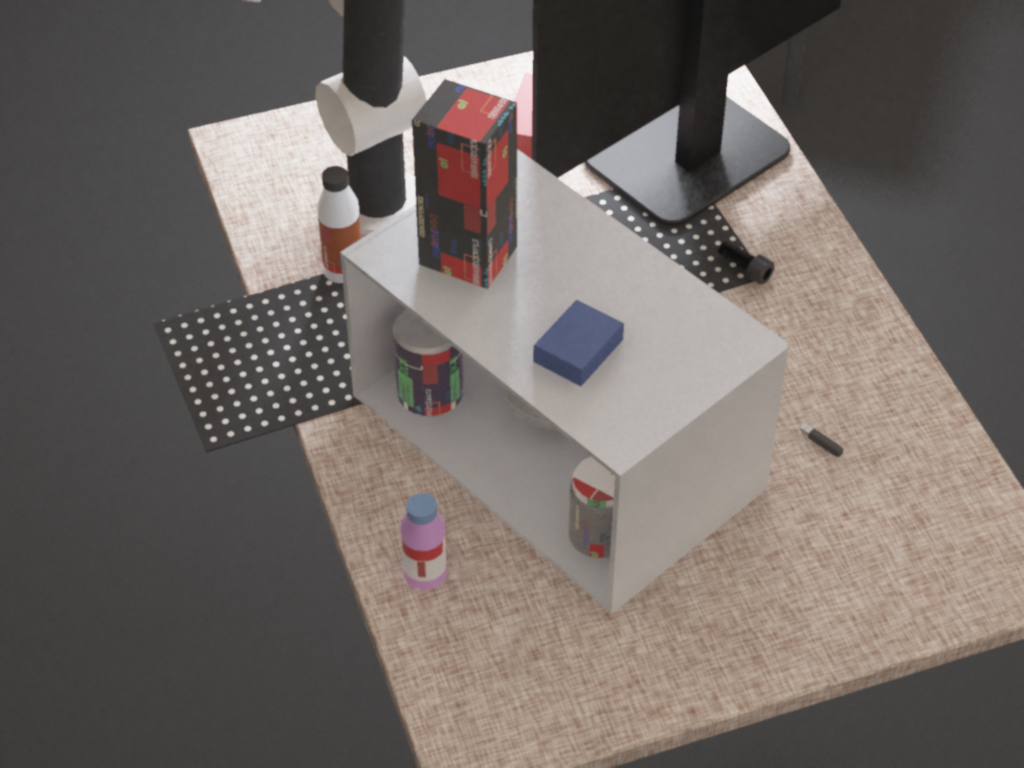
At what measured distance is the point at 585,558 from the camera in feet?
6.834

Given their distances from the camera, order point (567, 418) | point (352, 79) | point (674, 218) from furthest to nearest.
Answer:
point (674, 218) > point (352, 79) > point (567, 418)

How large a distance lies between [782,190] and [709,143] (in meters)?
0.106

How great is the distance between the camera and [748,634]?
203.2cm

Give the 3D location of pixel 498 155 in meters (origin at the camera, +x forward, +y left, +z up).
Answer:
(1.928, 0.013, 0.218)

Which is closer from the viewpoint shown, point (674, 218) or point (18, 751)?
point (674, 218)

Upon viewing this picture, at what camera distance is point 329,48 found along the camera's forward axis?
3.671 m

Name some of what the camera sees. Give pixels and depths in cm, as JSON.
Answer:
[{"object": "bottle", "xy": [336, 220], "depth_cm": 227.5}]

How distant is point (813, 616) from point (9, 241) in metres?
1.789

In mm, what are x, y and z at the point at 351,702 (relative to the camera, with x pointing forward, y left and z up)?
(2759, 219, -435)

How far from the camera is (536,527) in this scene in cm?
210.9

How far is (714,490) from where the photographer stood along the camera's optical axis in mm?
2053

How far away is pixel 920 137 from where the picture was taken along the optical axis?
3.513m

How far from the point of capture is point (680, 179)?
245.3 cm

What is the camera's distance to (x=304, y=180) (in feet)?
8.100

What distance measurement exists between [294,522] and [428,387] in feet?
2.790

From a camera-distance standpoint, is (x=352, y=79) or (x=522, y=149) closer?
(x=352, y=79)

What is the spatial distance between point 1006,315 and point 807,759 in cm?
90.4
